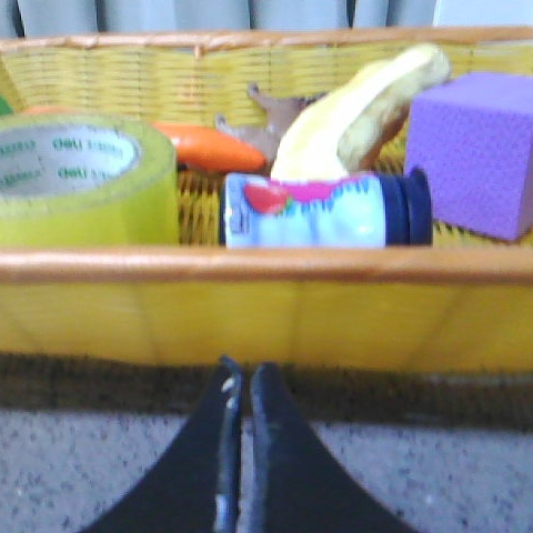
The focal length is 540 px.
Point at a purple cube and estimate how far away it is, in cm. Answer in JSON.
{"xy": [491, 150], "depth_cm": 25.1}
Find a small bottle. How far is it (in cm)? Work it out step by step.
Pixel: (324, 212)
Edges: (223, 213), (430, 207)
Apparent size = sqrt((430 - 223)**2 + (213 - 207)**2) = 207 px
Actual size ~ 7.9 cm
Distance from the camera = focal length * actual size / apparent size = 540 * 7.9 / 207 = 20.6 cm
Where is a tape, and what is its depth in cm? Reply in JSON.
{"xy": [37, 183], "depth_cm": 27.7}
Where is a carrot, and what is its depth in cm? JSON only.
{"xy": [208, 148], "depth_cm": 30.9}
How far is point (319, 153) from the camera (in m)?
0.278
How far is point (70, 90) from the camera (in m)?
0.389
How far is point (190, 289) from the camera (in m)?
0.144
